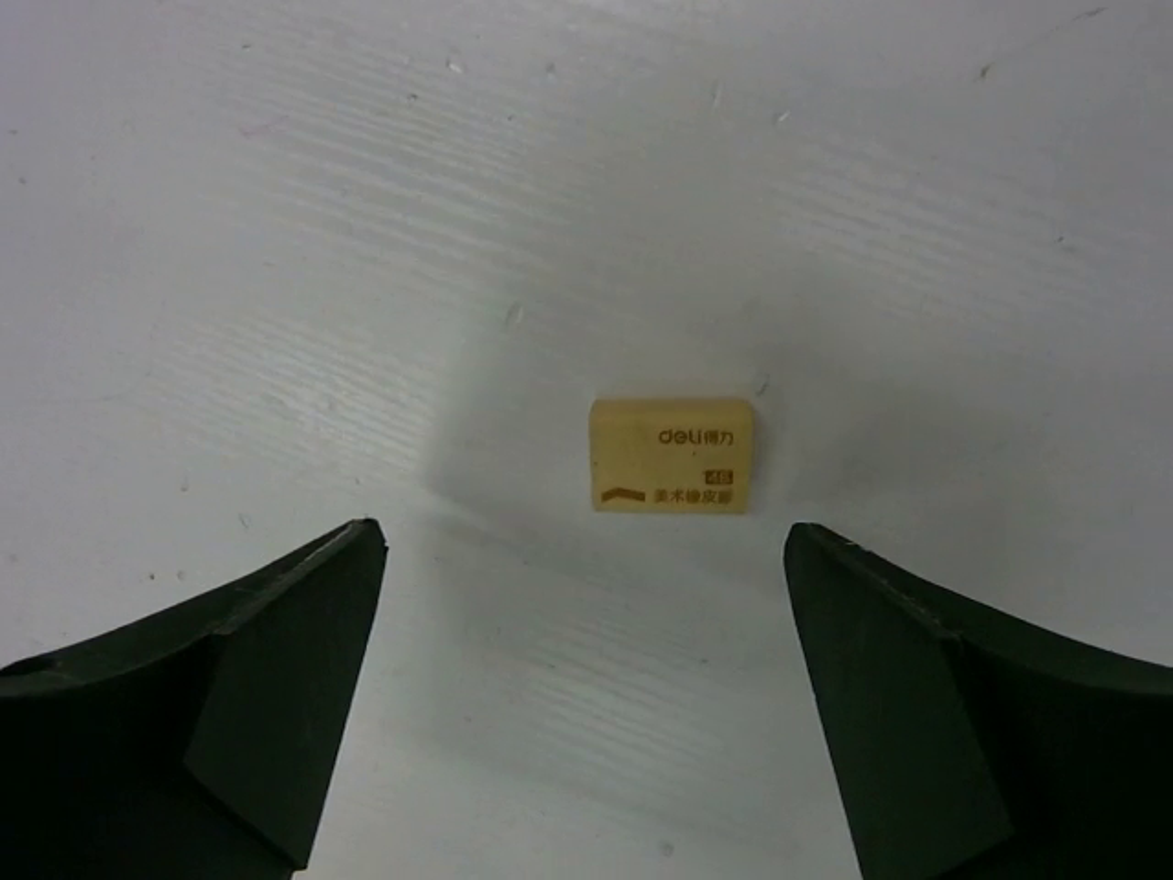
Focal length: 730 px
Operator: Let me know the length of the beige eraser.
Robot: ~3.3 centimeters
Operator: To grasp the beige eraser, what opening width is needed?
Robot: ~2.3 centimeters
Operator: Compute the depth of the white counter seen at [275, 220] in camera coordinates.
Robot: ~15.0 centimeters
